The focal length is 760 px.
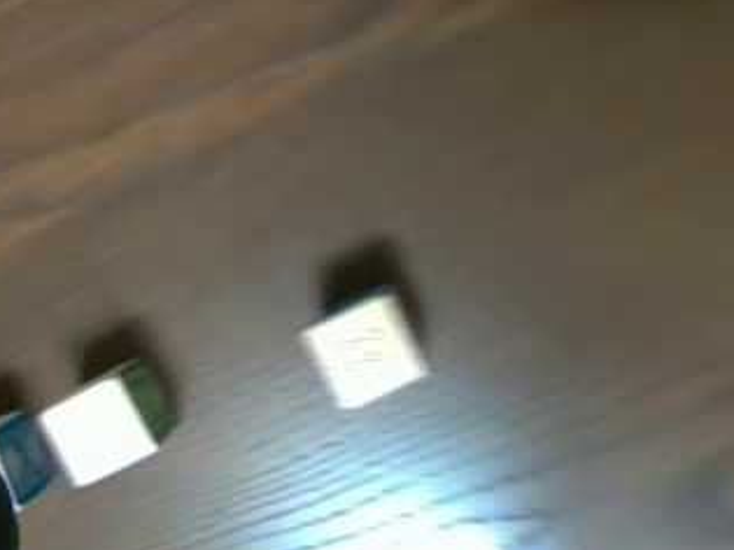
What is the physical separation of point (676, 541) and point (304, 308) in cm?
16.5

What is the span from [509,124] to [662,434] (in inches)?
5.04

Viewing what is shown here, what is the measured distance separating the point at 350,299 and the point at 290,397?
44 mm

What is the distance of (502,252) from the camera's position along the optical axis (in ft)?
0.905

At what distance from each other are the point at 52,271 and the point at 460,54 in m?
0.172

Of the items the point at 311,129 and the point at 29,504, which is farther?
the point at 29,504

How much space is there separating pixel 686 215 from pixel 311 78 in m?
0.144

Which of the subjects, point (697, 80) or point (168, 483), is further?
point (168, 483)

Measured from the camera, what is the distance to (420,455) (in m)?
0.287

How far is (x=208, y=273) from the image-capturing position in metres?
0.284

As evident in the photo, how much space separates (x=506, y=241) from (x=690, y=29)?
0.324 ft

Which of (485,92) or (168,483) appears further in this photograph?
(168,483)

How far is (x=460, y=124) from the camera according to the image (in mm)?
272

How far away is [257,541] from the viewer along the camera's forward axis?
29.5cm

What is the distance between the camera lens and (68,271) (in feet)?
0.942

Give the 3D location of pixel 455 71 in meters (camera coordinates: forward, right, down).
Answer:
(0.269, 0.032, -0.073)

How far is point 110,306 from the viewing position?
0.288 metres

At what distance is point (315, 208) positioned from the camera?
10.96 inches

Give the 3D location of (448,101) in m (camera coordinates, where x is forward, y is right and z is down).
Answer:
(0.271, 0.030, -0.063)

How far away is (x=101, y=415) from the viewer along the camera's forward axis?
0.853ft

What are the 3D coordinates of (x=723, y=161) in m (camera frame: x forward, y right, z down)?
(0.267, 0.128, -0.041)
